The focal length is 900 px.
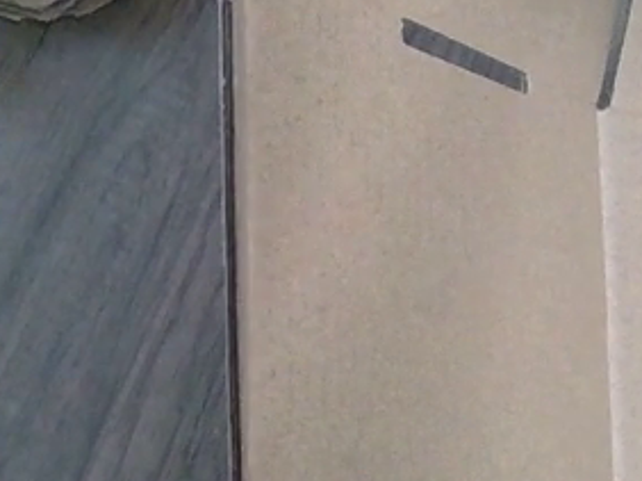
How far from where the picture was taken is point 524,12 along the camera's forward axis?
17.8 cm

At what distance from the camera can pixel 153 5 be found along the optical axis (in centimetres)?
35.7

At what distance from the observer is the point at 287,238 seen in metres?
0.120

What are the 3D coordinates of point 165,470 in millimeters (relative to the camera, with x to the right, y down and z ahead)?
(-55, 81, 312)

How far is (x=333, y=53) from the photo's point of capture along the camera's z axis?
0.427 feet

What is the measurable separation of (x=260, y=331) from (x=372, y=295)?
0.090 ft

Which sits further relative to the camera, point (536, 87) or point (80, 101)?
point (80, 101)

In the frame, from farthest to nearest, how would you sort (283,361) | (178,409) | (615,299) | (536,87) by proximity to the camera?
1. (178,409)
2. (615,299)
3. (536,87)
4. (283,361)

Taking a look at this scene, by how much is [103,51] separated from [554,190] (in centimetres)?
22.6

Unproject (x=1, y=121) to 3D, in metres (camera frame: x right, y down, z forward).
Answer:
(-0.134, -0.050, 0.363)

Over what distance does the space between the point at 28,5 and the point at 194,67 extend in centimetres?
7.6

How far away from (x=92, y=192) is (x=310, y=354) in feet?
0.793

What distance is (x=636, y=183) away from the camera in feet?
0.719

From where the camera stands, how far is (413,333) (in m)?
0.145

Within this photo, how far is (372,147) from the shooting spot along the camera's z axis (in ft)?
0.453

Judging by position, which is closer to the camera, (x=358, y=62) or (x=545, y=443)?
(x=358, y=62)

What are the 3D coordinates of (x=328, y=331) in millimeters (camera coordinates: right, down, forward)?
(1, 13, 126)

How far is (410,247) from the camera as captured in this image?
14.7 cm

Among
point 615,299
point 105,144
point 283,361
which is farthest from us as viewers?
point 105,144

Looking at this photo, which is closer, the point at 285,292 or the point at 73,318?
the point at 285,292

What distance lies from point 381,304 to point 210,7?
0.790 feet

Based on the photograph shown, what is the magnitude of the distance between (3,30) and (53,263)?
0.109m

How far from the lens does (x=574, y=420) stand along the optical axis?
0.197 metres
